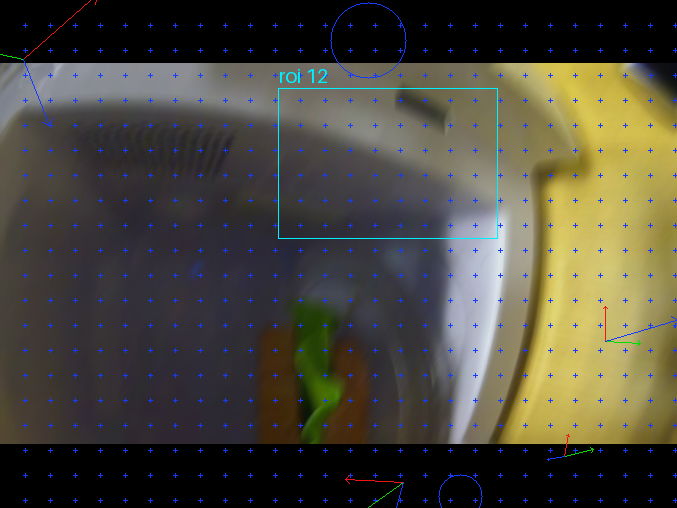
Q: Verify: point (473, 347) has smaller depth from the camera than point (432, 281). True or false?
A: true
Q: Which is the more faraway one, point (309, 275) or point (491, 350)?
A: point (309, 275)
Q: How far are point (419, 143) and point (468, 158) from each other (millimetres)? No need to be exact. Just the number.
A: 25
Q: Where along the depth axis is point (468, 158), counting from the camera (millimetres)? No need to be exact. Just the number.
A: 109
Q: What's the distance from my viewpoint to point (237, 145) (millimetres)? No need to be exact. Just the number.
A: 93
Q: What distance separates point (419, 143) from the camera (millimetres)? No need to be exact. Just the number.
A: 98
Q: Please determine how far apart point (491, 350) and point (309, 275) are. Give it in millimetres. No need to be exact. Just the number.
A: 173
